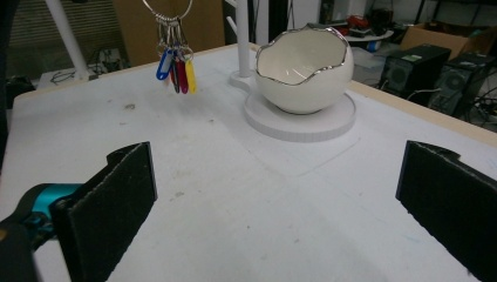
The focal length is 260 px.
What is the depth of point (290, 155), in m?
0.312
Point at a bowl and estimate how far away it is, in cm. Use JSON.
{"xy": [304, 65], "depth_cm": 39.7}
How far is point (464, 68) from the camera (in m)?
1.352
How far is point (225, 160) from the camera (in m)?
0.310
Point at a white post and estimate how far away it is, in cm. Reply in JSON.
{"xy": [55, 12], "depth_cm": 249.8}
